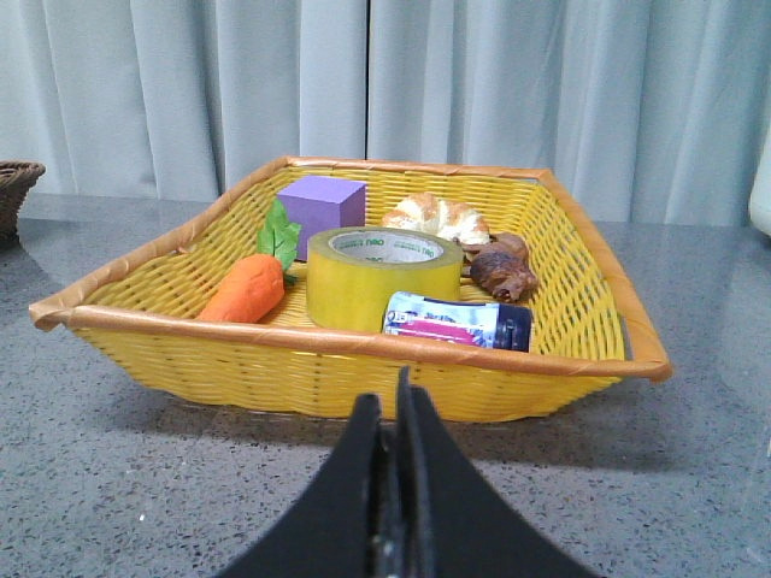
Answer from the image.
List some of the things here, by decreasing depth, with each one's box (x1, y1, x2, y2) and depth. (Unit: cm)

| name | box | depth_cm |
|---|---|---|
| white object | [749, 137, 771, 235] | 65.1 |
| beige toy croissant | [381, 193, 490, 244] | 51.2 |
| purple cube | [277, 176, 366, 261] | 49.2 |
| brown toy food | [463, 232, 538, 302] | 45.3 |
| orange toy carrot | [198, 199, 300, 323] | 39.8 |
| yellow tape roll | [306, 226, 463, 332] | 37.4 |
| yellow basket | [30, 157, 672, 421] | 31.9 |

